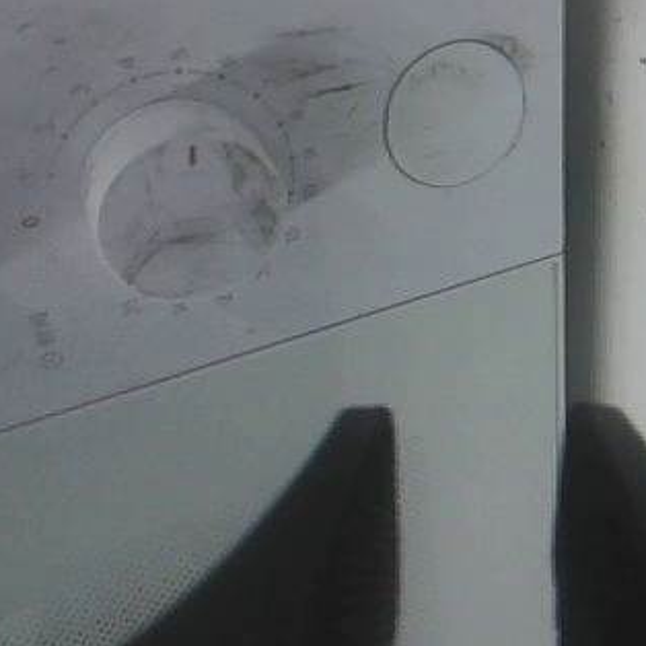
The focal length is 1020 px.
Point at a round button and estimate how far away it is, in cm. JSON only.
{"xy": [457, 101], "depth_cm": 23.2}
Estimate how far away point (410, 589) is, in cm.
29.8
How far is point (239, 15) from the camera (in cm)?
20.2
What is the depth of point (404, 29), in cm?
21.9
